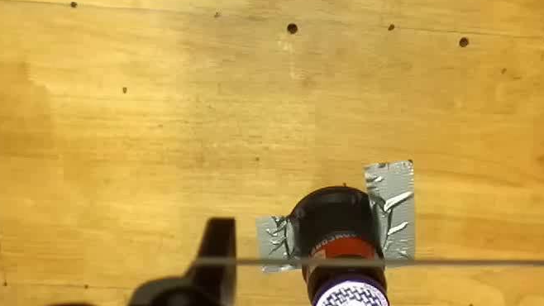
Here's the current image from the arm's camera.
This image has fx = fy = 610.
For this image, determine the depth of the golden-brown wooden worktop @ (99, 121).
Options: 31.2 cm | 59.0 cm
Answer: 59.0 cm
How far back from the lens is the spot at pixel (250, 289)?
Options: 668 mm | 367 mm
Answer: 668 mm
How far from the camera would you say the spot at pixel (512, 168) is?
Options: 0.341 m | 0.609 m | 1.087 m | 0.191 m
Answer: 0.609 m
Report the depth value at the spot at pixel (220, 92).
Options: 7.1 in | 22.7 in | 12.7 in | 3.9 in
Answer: 22.7 in
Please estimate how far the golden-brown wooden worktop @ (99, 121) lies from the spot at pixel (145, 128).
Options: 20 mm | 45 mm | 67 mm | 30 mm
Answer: 45 mm
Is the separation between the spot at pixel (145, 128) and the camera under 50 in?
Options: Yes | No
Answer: Yes
